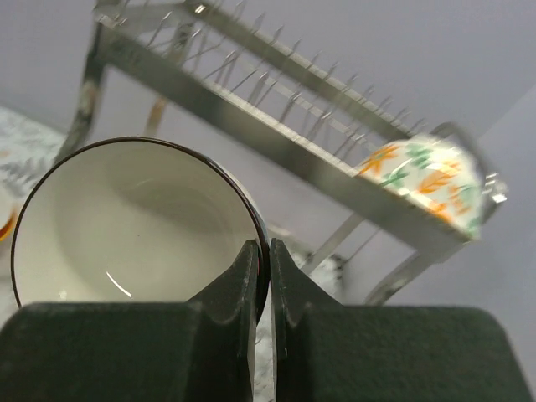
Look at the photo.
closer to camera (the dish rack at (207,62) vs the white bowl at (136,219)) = white bowl
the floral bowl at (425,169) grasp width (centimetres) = 8.4
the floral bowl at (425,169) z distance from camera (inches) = 9.4
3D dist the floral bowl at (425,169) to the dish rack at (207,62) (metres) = 0.461
